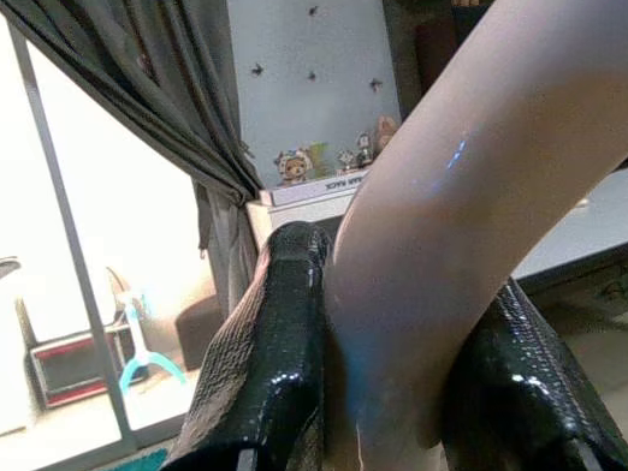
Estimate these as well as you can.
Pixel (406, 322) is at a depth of 2.4 inches.
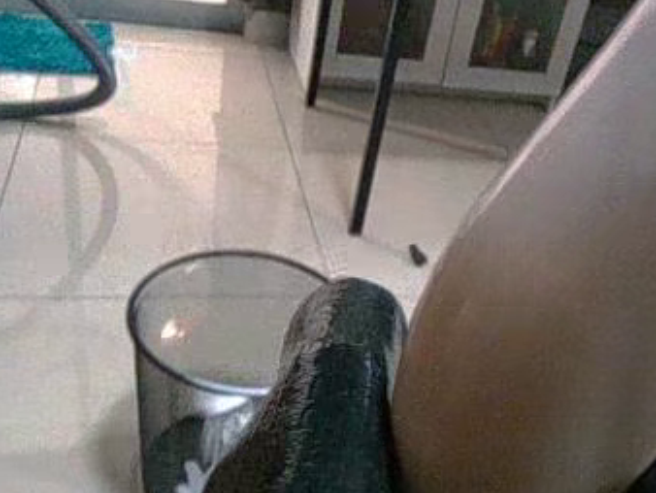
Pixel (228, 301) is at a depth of 36.2 inches.
